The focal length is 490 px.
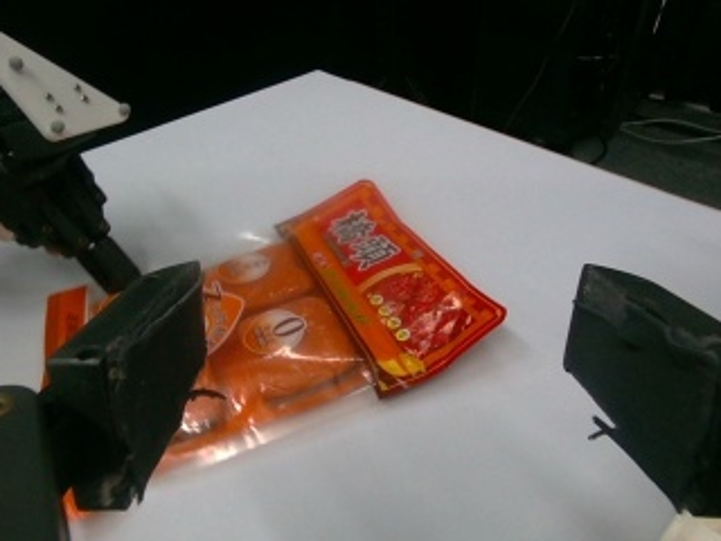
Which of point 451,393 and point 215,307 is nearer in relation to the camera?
point 451,393

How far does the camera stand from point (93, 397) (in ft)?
0.196

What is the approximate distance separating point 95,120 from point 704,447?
29.9cm

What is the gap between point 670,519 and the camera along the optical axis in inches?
8.65

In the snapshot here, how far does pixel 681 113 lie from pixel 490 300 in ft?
6.743

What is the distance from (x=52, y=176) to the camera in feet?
0.950

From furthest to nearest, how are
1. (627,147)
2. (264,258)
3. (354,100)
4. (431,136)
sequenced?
(627,147) → (354,100) → (431,136) → (264,258)

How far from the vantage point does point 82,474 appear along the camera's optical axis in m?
0.063

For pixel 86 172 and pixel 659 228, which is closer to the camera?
pixel 86 172

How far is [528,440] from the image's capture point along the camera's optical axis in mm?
251

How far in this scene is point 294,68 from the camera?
142.2cm

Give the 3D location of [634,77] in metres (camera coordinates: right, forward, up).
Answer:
(0.900, 1.649, 0.636)

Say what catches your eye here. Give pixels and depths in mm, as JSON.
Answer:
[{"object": "red snack pouch", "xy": [388, 280], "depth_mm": 320}]

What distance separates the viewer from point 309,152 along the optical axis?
1.659ft

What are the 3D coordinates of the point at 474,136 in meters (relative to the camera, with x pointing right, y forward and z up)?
(0.117, 0.512, 0.139)

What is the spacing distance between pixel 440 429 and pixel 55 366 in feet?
0.743

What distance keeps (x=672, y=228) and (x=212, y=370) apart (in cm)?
34.7

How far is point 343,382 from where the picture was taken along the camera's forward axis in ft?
0.927
